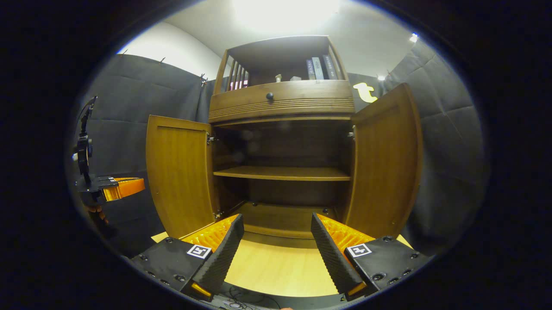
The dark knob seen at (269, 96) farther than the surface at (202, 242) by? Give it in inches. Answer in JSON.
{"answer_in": 13.6}

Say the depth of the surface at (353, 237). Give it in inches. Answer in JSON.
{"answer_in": 3.2}

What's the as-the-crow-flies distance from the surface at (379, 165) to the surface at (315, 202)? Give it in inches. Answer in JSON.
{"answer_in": 24.5}

